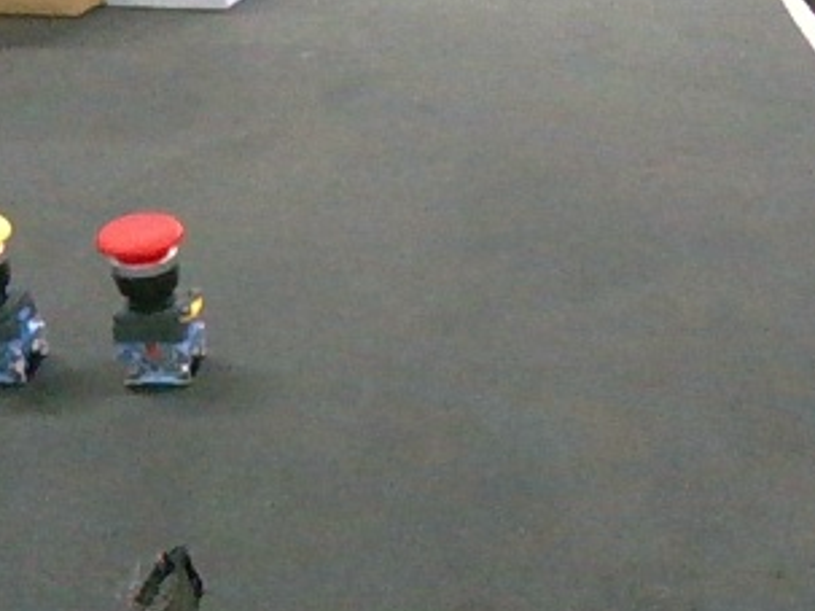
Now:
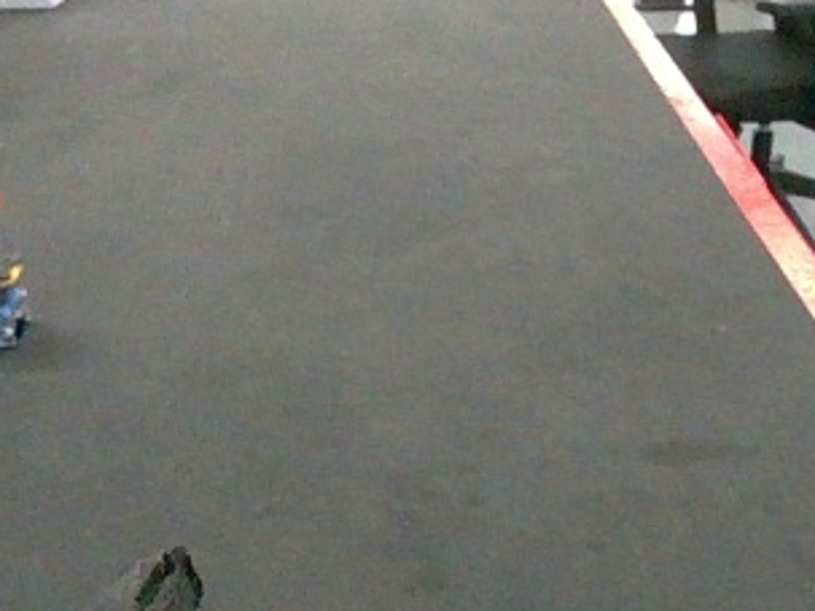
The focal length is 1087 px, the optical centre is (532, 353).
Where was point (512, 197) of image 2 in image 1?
[711, 239]
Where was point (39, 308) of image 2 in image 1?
[215, 342]
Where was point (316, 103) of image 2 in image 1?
[494, 121]
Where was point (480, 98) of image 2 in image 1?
[668, 122]
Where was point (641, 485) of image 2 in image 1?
out of view
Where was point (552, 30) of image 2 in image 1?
[741, 50]
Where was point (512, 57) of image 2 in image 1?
[699, 78]
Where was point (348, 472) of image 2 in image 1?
[552, 565]
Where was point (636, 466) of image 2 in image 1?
out of view
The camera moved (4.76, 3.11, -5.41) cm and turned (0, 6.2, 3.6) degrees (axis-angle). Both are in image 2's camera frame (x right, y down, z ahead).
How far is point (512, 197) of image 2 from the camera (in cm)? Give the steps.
Same point in image 1: (711, 239)
Lens distortion: small
Without the rotation = (711, 239) rotated by (0, -6.2, -3.6) degrees = (585, 233)
Shift in x = 585 - 512 = 73 px
Pixels from centre = 585 - 532 = 53 px
Depth = (focal length × move right - pixels from centre × move ahead) / shift = (1087 × 4.76 - 53 × (-5.41)) / 73 = (5174.12 - (-286.73)) / 73 = 5460.85 / 73 = 74.8 cm
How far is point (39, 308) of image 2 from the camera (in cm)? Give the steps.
Same point in image 1: (215, 342)
Lens distortion: small
Without the rotation = (215, 342) rotated by (0, -6.2, -3.6) degrees = (83, 366)
Shift in y = 366 - 308 = 58 px
Pixels from centre = 366 - 353 = 13 px
Depth = (focal length × move down - pixels from centre × move ahead) / shift = (1087 × 3.11 - 13 × (-5.41)) / 58 = (3380.57 - (-70.33)) / 58 = 3450.9 / 58 = 59.5 cm
